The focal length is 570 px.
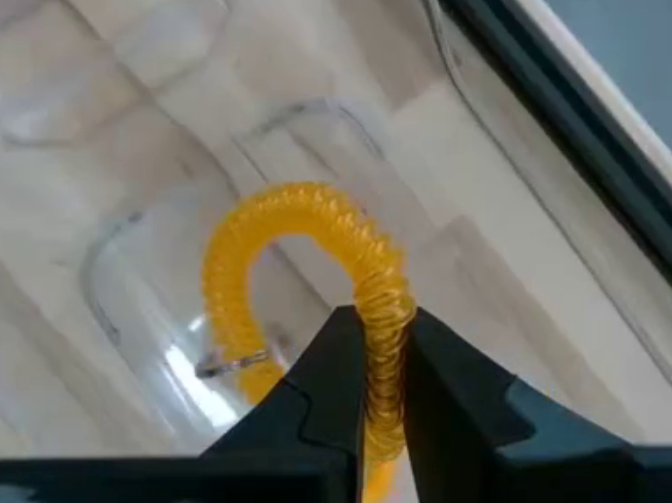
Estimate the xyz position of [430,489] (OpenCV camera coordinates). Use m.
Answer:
(0.014, 0.034, 0.083)

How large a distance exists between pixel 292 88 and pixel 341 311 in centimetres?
18.0

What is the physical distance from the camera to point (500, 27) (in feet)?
0.852

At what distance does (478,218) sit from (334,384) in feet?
0.655

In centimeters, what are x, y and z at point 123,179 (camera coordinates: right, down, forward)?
(-9.5, -3.2, 25.3)

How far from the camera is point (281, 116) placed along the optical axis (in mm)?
259

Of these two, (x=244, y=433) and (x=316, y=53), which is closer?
(x=244, y=433)

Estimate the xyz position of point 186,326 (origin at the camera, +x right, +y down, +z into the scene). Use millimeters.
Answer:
(-65, 33, 250)

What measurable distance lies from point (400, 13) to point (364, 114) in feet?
0.172

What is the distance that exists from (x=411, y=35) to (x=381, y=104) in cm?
3.6

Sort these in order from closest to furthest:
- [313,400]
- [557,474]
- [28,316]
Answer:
1. [557,474]
2. [313,400]
3. [28,316]

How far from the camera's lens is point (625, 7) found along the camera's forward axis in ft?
3.496

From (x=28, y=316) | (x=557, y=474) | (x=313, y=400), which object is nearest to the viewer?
(x=557, y=474)

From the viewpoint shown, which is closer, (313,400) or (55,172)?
(313,400)

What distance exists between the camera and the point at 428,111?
26.3cm

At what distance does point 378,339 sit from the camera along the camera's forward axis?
9.9 cm

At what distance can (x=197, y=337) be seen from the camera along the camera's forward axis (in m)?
0.250

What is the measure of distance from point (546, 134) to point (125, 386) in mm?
221

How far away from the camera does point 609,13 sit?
1062mm

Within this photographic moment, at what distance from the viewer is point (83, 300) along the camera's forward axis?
248mm

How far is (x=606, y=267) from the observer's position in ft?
0.856

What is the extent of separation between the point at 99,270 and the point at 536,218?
0.647 feet

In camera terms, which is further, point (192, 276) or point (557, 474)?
point (192, 276)
